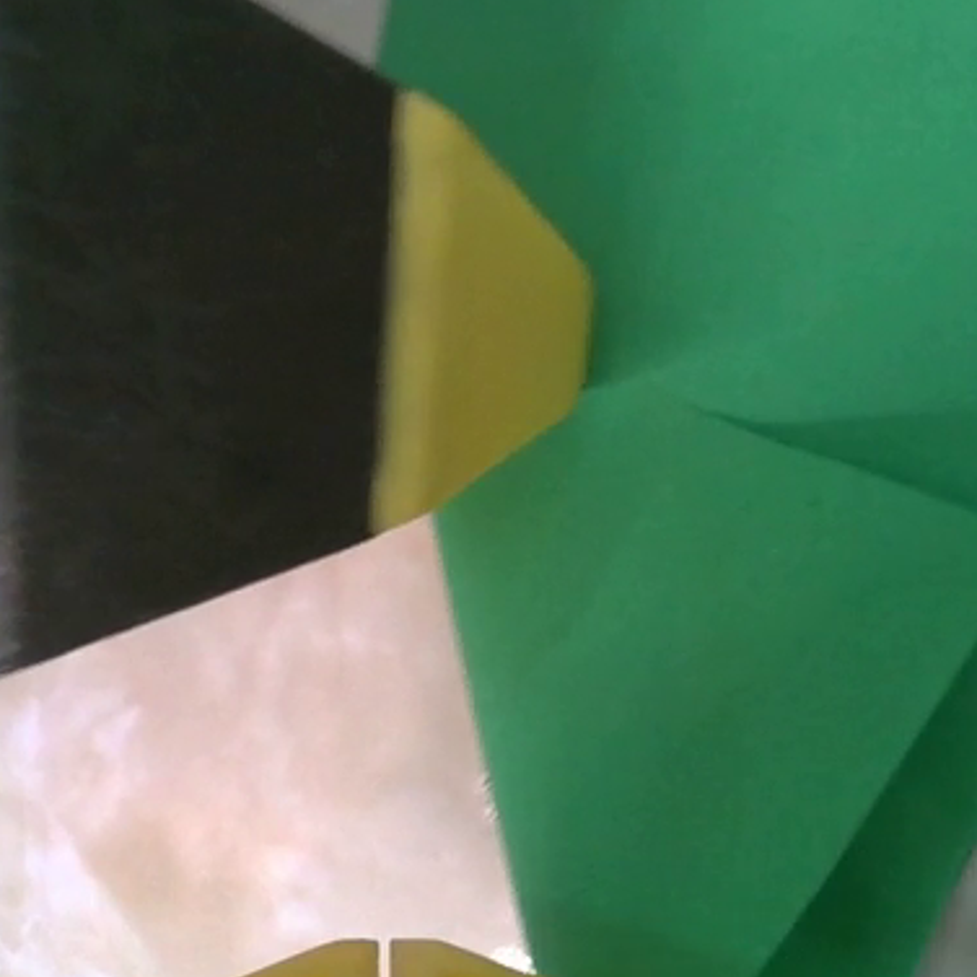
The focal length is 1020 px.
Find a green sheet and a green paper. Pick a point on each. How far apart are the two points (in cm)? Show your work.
Green sheet: at (885, 216), depth ≈ 9.8 cm
Green paper: at (739, 643), depth ≈ 10.8 cm
Gap across the image ≈ 4.3 cm
Depth gap = 10.8 − 9.8 = 1.0 cm
Straight-line distance = √(gap across the image² + depth gap²) = √(4.3² + 1.0²) = 4.4 cm
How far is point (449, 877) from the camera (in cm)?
13.4
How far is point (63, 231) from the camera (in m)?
0.067
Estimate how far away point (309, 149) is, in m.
0.074
